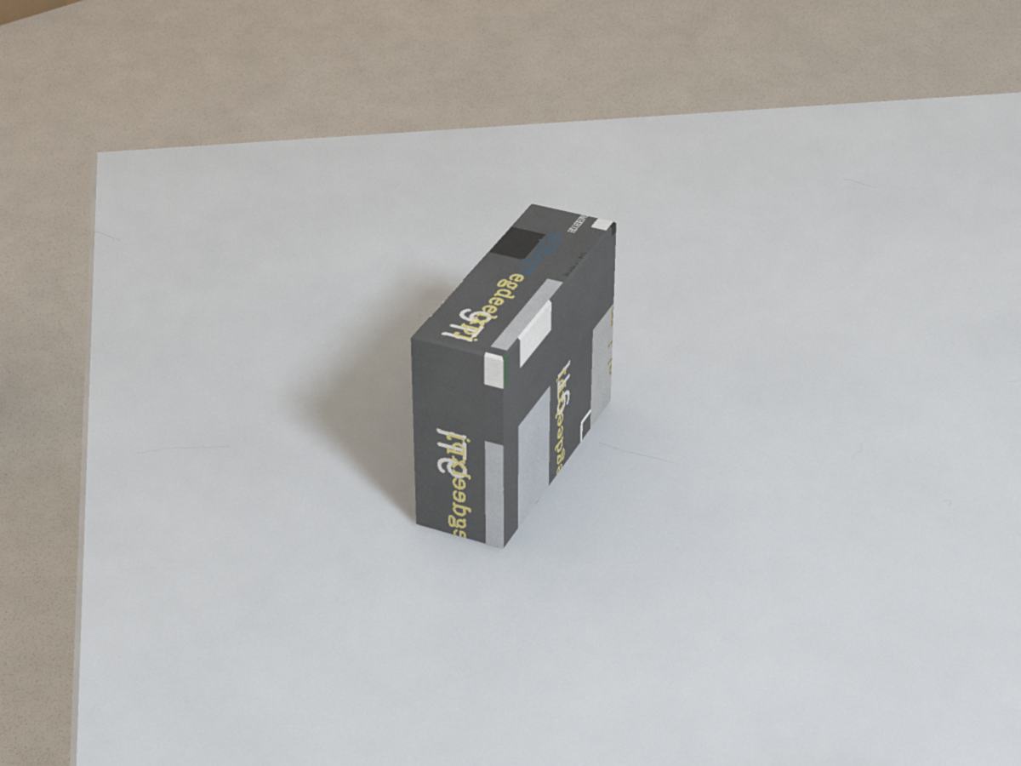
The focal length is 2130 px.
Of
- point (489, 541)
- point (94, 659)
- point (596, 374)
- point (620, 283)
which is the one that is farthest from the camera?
point (620, 283)

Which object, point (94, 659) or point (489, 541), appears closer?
point (94, 659)

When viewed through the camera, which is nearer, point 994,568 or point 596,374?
point 994,568

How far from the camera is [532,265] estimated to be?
0.636 meters

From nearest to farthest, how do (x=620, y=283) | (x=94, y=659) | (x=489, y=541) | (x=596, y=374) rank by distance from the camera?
(x=94, y=659) < (x=489, y=541) < (x=596, y=374) < (x=620, y=283)

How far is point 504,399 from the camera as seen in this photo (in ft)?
1.977

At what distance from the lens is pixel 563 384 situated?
2.126 ft

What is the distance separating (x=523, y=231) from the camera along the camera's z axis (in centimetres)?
65.3

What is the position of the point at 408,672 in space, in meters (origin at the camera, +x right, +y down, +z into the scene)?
(-0.028, 0.080, 0.588)

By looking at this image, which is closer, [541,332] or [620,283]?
[541,332]

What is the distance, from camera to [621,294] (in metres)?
0.752

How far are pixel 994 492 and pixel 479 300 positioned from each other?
0.172 metres

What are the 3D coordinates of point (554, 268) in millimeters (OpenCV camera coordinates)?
(13, -34, 635)

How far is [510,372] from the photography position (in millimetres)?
602

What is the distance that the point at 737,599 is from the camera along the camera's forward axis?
61.4cm

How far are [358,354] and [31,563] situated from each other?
4.005 ft

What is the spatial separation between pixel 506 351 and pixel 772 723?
4.94 inches

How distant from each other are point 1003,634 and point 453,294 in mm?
184

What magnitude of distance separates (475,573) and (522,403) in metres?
0.052

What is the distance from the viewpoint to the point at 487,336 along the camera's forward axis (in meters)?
0.604

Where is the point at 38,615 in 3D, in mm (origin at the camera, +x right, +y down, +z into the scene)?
(-402, 198, 1814)

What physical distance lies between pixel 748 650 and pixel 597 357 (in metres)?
0.120

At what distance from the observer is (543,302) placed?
619 millimetres
